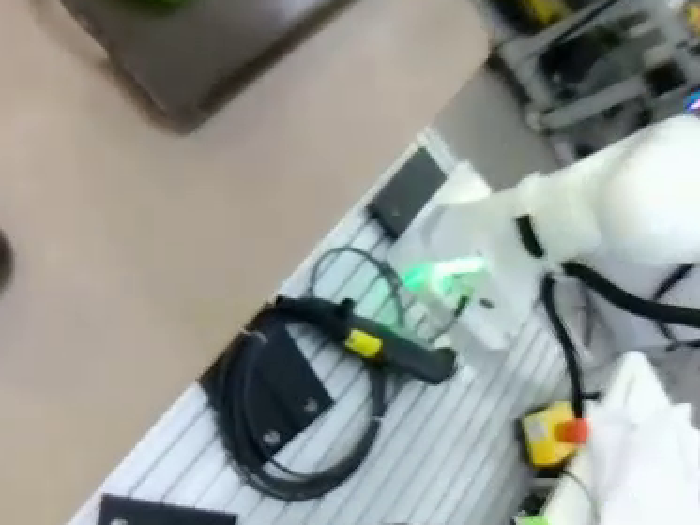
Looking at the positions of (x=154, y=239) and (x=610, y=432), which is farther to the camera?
(x=610, y=432)

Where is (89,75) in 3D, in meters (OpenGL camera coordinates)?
(-0.222, 0.165, -0.547)

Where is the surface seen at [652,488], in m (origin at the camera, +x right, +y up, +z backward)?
(0.501, -0.358, -1.000)

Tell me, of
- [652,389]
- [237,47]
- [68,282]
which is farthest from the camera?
[652,389]

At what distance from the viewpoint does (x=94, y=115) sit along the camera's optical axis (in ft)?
1.780

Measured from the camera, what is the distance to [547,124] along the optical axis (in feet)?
8.337

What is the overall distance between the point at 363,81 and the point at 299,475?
444 mm

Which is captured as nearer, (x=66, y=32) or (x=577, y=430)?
(x=66, y=32)

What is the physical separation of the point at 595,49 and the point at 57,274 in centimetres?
255.8

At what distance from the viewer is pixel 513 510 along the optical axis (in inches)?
36.82

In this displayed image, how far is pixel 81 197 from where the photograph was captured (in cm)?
52.2

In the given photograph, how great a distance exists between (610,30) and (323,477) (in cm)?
239.9

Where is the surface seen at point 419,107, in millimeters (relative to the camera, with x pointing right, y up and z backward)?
(83, 182, -786)

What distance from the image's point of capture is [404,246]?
0.907 m

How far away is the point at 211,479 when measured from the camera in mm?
681

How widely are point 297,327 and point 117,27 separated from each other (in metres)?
0.387

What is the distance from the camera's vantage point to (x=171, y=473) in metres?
0.656

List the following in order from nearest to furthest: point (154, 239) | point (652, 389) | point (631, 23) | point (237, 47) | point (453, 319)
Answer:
point (154, 239)
point (237, 47)
point (453, 319)
point (652, 389)
point (631, 23)

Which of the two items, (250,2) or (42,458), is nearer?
(42,458)

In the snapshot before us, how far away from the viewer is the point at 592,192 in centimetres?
73.2

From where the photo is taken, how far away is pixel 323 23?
2.274 feet

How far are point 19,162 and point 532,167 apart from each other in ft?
7.449

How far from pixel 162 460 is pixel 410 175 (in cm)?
50.3
